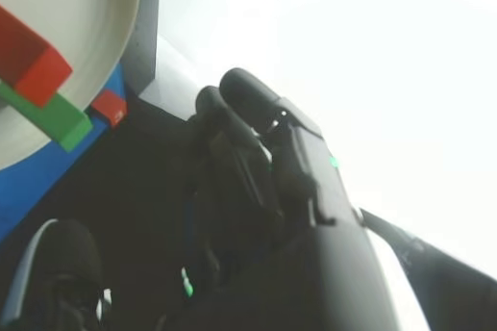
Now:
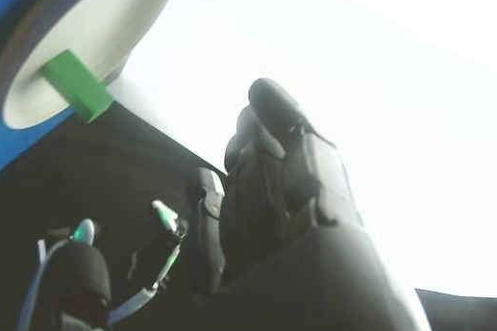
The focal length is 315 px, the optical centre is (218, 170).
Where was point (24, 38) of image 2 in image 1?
out of view
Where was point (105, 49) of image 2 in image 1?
[88, 56]
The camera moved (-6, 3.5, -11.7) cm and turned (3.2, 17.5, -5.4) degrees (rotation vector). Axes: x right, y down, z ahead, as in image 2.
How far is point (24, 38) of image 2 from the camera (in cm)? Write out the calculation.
Match in image 1: out of view, so can't triangulate
Depth by eye ≈ 19.4 cm
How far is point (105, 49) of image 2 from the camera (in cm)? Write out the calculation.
Match in image 1: (88, 56)
Lens distortion: small
With the camera's turn undone = (88, 56) rotated by (-3.2, -17.5, 5.4) degrees = (-27, 37)
Disparity in x = -27 − 105 = -132 px
Pixels from centre = -27 − 218 = -245 px
Depth = (focal length × move right − pixels from centre × move ahead) ÷ disparity = (315 × (-6) − (-245) × (-11.7)) ÷ (-132) = (-1890 − 2866.5) ÷ (-132) = -4756.5 ÷ (-132) = 36.0 cm
